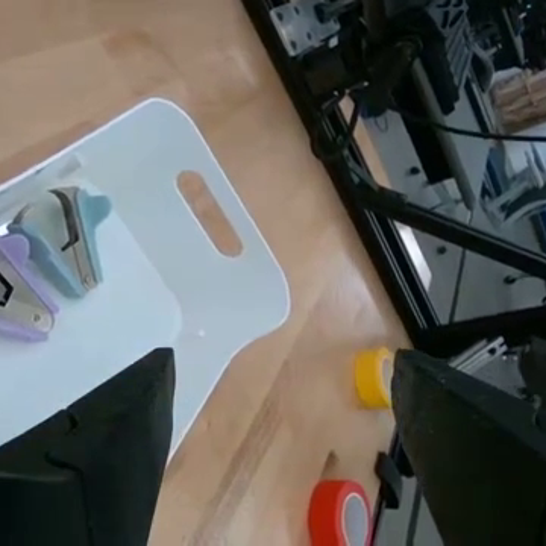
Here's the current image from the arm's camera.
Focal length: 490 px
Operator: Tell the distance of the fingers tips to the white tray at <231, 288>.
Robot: 191 mm
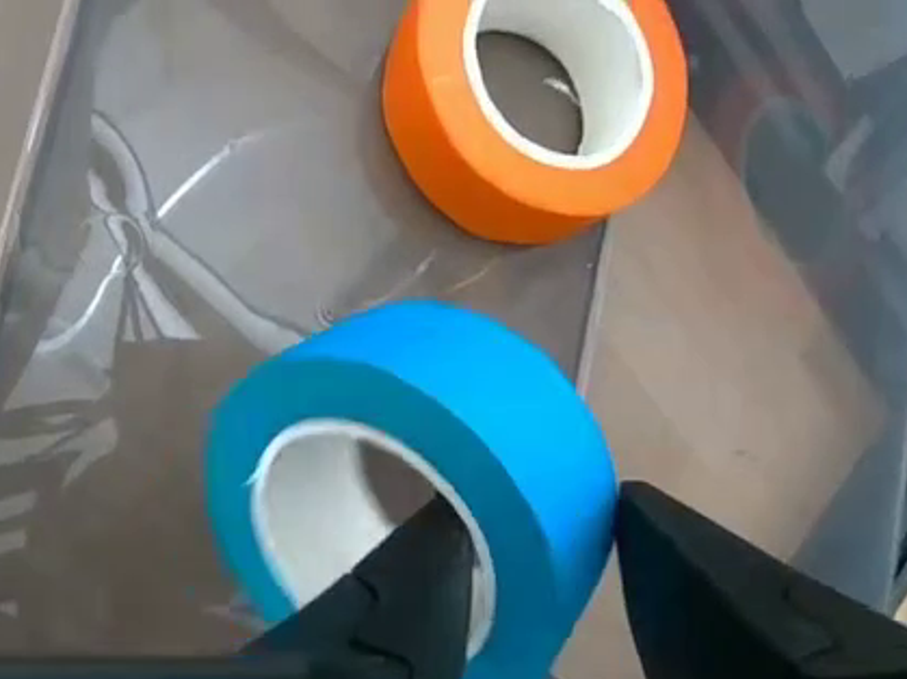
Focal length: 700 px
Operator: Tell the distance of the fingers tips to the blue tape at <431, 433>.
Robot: 28 mm
